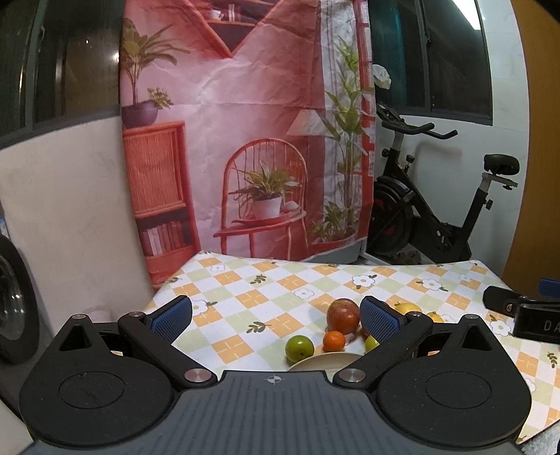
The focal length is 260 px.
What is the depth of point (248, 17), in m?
0.73
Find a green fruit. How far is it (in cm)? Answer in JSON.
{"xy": [299, 348], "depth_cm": 36.4}
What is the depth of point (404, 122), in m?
1.30
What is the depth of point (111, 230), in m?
0.98
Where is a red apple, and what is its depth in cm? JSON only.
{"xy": [343, 316], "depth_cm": 41.3}
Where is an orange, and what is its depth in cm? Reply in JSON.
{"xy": [334, 341], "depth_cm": 38.8}
